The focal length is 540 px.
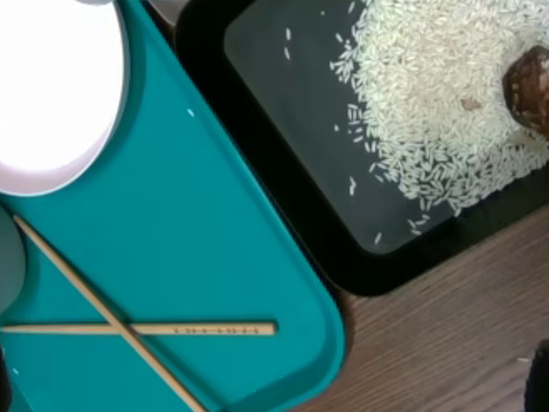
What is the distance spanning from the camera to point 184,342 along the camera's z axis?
1.249ft

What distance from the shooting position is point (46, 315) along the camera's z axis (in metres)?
0.422

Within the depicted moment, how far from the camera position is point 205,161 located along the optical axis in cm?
34.5

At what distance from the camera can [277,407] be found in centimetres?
35.1

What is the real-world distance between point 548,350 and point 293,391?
274 mm

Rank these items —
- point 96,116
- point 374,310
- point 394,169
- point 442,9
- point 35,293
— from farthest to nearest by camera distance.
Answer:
point 35,293
point 96,116
point 374,310
point 394,169
point 442,9

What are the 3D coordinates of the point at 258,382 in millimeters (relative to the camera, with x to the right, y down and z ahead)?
(-11, 116, 367)

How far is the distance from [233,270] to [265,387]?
0.081m

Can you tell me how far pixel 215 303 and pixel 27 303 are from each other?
16.7cm

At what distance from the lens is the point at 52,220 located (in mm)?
400

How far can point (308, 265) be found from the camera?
0.322 m

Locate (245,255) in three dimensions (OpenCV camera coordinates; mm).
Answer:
(-19, 31, 349)

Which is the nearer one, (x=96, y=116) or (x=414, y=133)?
(x=414, y=133)

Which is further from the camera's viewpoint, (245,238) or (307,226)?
(245,238)

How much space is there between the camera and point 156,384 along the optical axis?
397 millimetres

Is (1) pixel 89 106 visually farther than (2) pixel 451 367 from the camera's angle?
Yes

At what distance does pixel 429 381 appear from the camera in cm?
32.7

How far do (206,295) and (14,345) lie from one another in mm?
190

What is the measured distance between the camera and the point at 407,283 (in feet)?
0.959

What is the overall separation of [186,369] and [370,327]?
0.447 feet

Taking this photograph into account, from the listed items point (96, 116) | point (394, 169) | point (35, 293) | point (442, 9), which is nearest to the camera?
point (442, 9)

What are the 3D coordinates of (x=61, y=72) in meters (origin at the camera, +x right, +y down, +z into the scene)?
(-0.148, -0.092, 0.366)

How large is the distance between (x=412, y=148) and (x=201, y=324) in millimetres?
182
